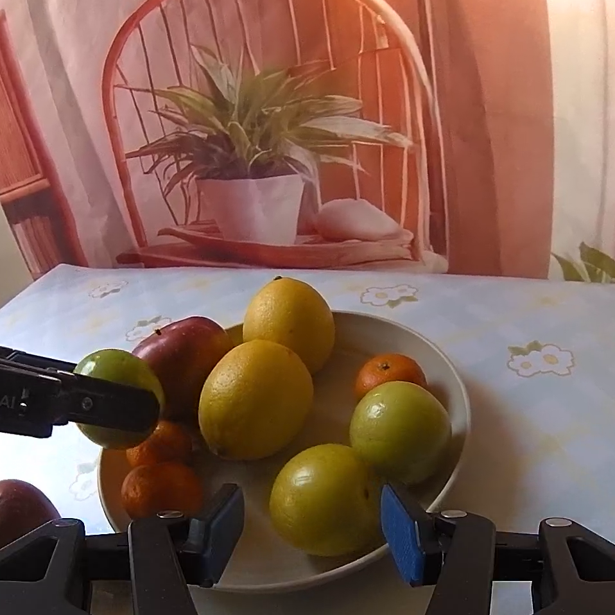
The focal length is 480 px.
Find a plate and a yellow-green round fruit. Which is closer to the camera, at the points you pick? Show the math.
Plate: at (264, 564), depth ≈ 20.0 cm
Yellow-green round fruit: at (325, 497), depth ≈ 17.6 cm
Comparison: 17.6 < 20.0
Closer to the camera: yellow-green round fruit
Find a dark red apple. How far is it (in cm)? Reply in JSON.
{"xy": [8, 509], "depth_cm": 17.9}
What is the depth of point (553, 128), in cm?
35.8
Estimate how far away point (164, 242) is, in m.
0.618
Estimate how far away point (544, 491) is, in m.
0.207
